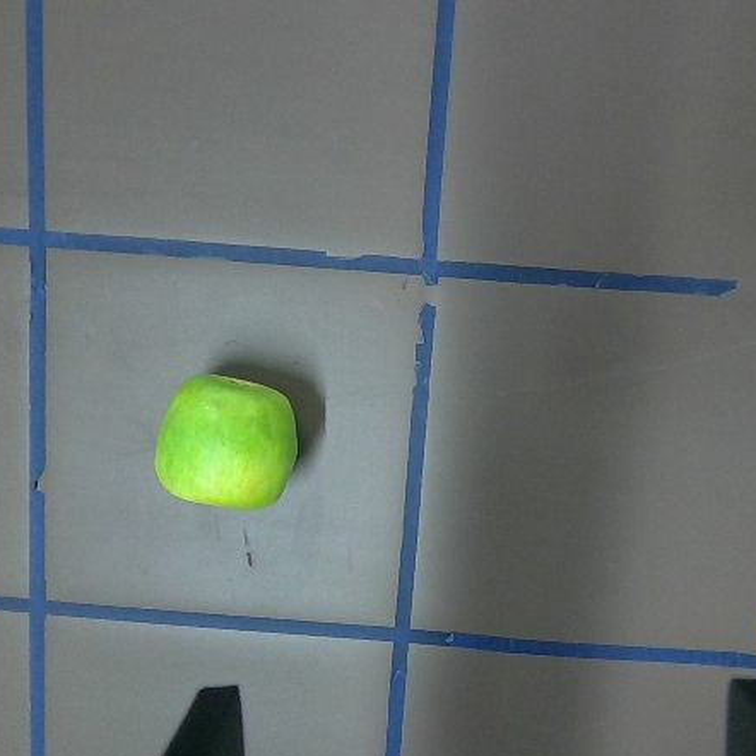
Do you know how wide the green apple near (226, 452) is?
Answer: 0.076 m
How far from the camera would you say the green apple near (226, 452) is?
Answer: 0.431 m
